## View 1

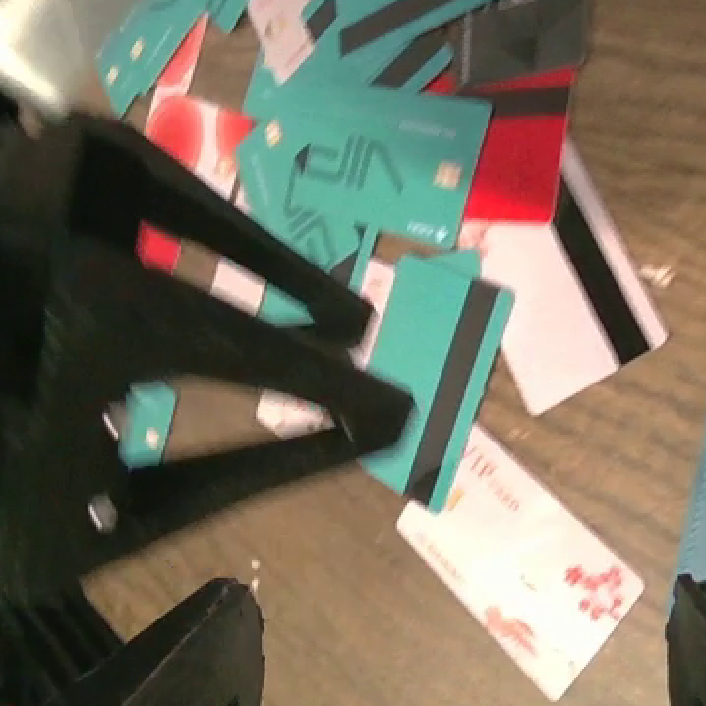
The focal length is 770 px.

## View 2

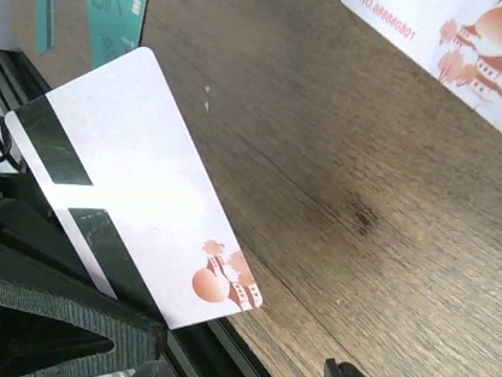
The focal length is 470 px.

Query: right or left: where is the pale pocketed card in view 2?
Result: left
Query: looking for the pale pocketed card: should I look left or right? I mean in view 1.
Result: right
